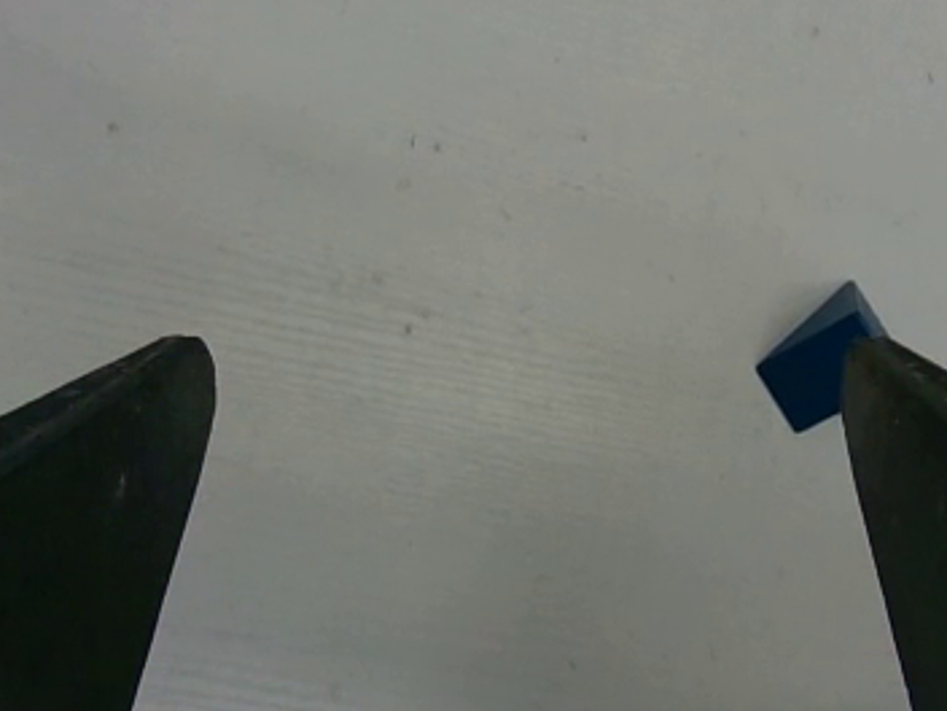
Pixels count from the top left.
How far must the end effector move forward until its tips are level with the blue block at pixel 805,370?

127 millimeters

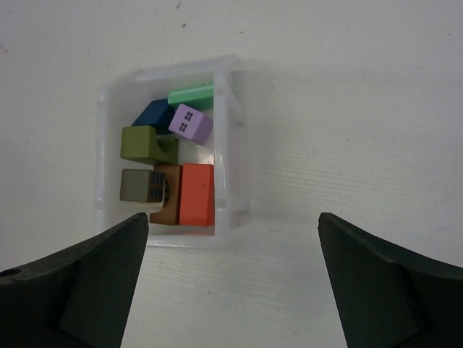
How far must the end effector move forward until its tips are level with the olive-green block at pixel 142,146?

108 millimeters

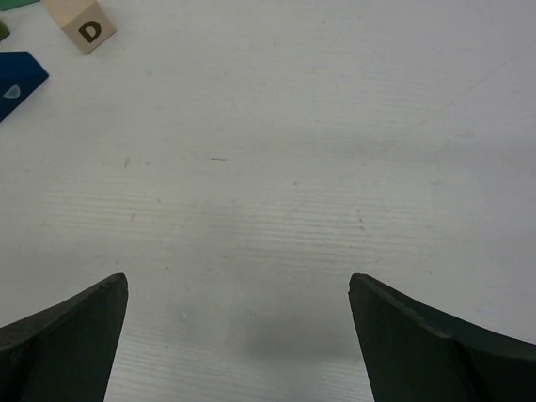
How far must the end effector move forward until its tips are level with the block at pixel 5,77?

156 millimeters

